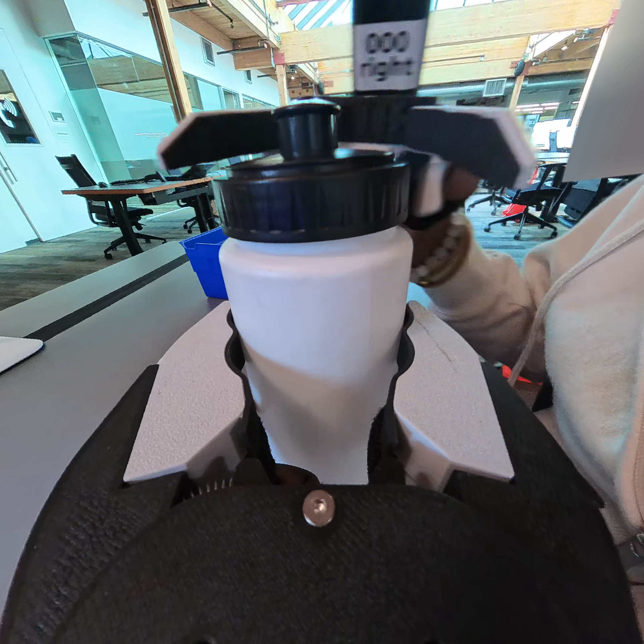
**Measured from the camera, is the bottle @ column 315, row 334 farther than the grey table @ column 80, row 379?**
no

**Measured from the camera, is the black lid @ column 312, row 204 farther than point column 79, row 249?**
no

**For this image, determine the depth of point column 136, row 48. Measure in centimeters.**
434.9 centimeters or so.

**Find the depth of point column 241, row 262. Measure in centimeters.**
Somewhere near 8.0 centimeters.

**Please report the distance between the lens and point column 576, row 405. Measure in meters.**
Somewhere near 0.187 meters.

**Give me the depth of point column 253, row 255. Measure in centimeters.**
I'd say 7.9 centimeters.

